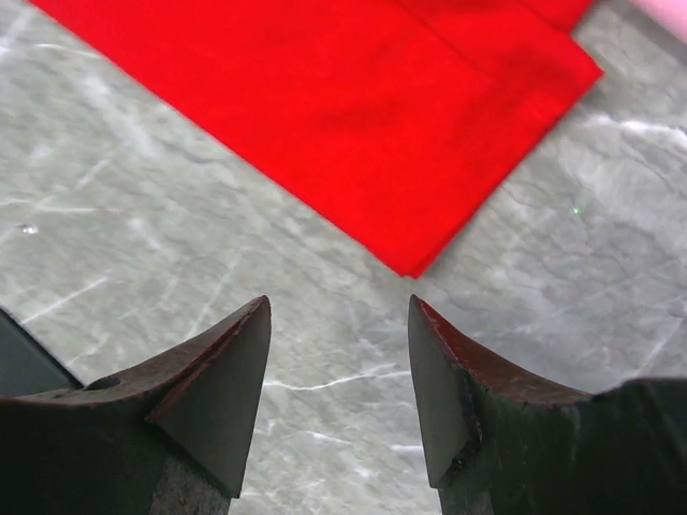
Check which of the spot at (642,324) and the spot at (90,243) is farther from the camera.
the spot at (90,243)
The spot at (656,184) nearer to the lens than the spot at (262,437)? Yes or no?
yes
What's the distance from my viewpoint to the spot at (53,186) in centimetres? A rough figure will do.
23 centimeters
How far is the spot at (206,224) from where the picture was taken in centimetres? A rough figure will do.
21 centimeters
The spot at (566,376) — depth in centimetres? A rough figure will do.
18 centimeters
